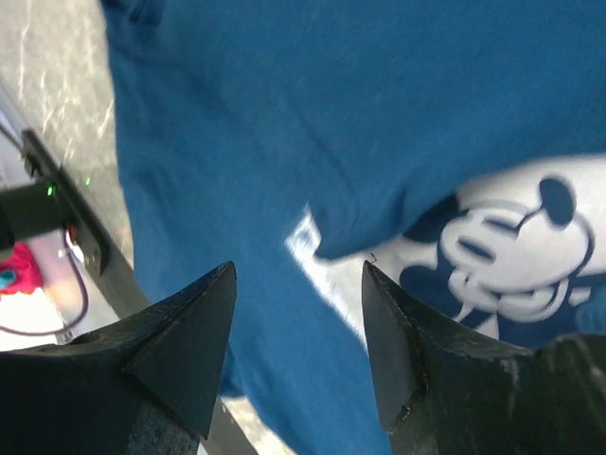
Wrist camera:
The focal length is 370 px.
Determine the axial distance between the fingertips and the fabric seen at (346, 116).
Still 43 millimeters.

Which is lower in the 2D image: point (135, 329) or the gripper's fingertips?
In the 2D image, point (135, 329) appears lower than the gripper's fingertips.

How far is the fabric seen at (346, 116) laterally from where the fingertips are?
Roughly 19 millimeters to the right.

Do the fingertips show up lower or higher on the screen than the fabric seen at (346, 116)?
In the photo, the fingertips appear lower than the fabric seen at (346, 116).

